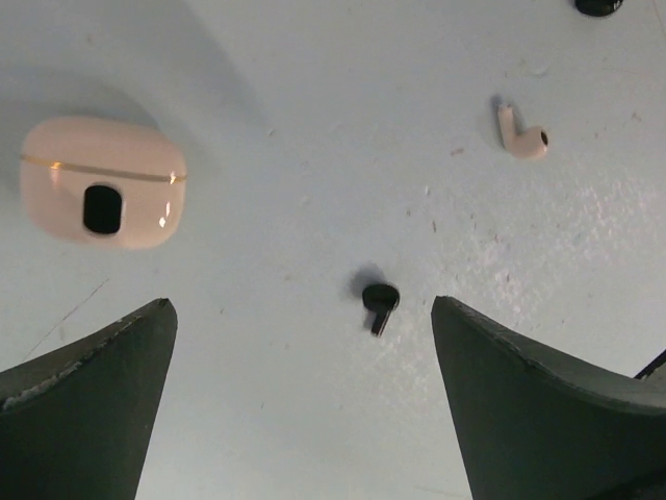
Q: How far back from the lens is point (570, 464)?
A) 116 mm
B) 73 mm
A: B)
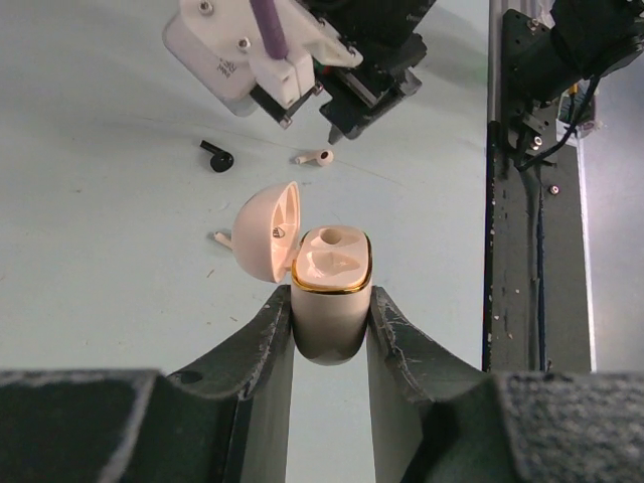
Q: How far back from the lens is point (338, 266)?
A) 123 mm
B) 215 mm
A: A)
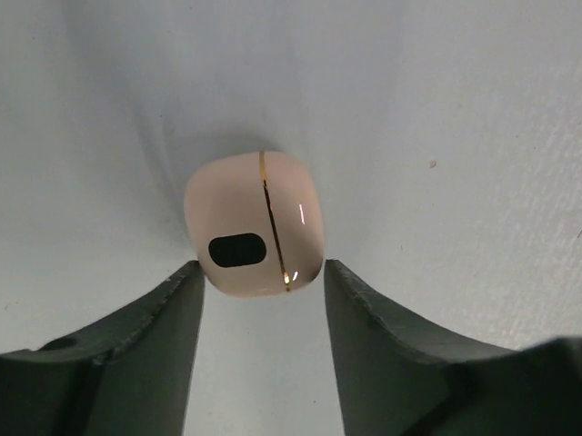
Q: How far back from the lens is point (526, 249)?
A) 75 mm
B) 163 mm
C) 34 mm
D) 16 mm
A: B)
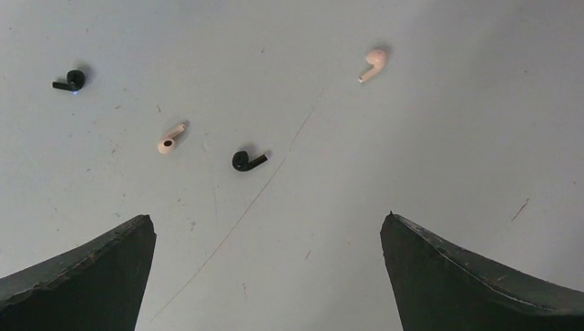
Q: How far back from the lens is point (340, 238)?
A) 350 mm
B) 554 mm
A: A)
